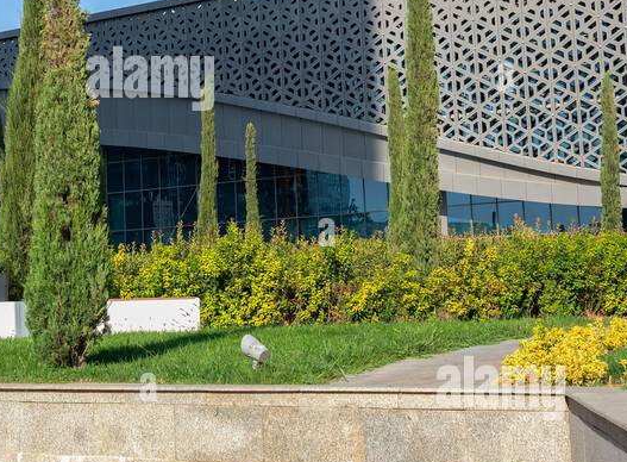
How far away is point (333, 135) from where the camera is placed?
4060cm

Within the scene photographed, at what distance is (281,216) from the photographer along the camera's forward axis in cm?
4225

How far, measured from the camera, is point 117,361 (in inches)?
468

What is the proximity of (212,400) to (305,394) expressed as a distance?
69 centimetres

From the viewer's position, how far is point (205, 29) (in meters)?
43.9

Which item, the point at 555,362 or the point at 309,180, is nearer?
the point at 555,362

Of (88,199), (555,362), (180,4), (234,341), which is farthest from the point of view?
(180,4)

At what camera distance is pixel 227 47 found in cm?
4354

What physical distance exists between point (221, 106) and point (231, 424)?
34.3 meters

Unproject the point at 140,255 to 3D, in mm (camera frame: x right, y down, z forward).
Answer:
(-2779, 403, 19742)

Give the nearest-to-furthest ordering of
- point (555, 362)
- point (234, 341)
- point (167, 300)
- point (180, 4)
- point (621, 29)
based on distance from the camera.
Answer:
1. point (555, 362)
2. point (234, 341)
3. point (167, 300)
4. point (621, 29)
5. point (180, 4)

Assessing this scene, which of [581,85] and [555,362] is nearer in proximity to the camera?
[555,362]

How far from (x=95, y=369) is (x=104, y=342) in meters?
3.34

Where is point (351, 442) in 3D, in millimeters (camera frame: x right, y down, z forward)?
(219, 1276, 7673)

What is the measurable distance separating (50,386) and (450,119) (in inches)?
1240

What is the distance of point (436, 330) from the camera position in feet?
50.3

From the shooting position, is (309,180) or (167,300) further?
(309,180)

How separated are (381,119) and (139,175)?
9881 mm

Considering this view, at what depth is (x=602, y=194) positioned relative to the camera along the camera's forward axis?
3396 centimetres

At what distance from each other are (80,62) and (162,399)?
4196 mm

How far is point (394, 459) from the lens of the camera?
7509 millimetres

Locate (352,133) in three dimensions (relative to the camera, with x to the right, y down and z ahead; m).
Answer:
(1.26, -3.17, 40.37)

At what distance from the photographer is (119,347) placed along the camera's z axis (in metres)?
13.3
